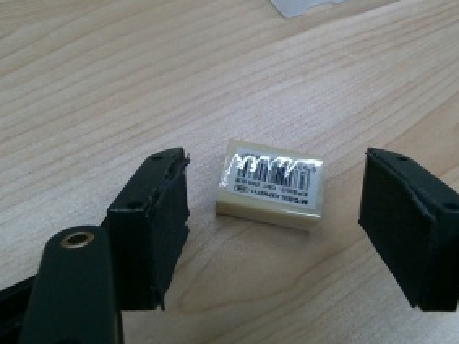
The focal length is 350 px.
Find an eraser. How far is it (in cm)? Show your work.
Location: (270, 182)
Edge pixels: (220, 175), (321, 194)
Size in pixels = √((321 − 220)² + (194 − 175)²) = 103 px
Real size ≈ 3.2 cm
Distance from the camera = focal length × real size / size in pixels = 350 × 3.2 / 103 = 10.9 cm
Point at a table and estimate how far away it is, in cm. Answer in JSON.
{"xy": [18, 64], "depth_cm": 13.8}
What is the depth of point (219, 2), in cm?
16.6
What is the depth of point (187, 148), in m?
0.127
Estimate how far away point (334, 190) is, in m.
0.124
